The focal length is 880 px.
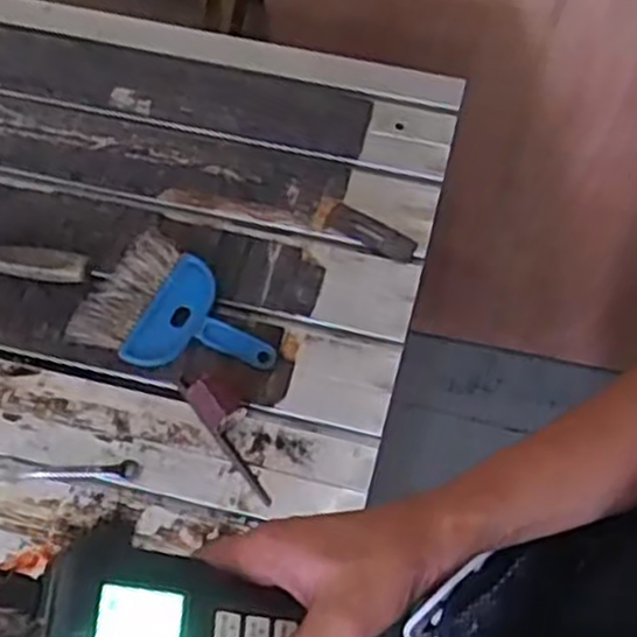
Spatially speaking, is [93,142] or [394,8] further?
[394,8]

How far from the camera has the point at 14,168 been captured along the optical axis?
970 mm

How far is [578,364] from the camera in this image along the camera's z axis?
164.3 cm

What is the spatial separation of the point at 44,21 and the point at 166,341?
0.470 meters

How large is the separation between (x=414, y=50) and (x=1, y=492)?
2.798ft

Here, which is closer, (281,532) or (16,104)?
(281,532)

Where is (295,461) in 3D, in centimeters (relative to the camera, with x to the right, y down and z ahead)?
(-2.1, 13.2, 81.4)

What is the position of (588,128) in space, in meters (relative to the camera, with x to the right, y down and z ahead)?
(0.401, -0.282, 1.295)

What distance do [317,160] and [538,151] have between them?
51.0 cm

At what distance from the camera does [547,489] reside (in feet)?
1.453

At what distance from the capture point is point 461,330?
1637 millimetres

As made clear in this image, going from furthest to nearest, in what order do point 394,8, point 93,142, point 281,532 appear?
point 394,8, point 93,142, point 281,532

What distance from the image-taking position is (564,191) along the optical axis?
1.385 m

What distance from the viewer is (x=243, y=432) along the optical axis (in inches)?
32.55

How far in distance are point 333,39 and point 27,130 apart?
518 millimetres

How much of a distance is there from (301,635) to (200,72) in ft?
2.533

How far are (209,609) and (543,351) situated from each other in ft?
4.338

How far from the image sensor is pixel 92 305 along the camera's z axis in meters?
0.861

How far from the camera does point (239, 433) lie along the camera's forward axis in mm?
828

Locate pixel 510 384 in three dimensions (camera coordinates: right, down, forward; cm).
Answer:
(35.8, 12.3, 163.1)

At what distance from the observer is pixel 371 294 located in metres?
0.887

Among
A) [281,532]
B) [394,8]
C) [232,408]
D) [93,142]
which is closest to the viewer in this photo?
[281,532]

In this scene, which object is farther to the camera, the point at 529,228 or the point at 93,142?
the point at 529,228
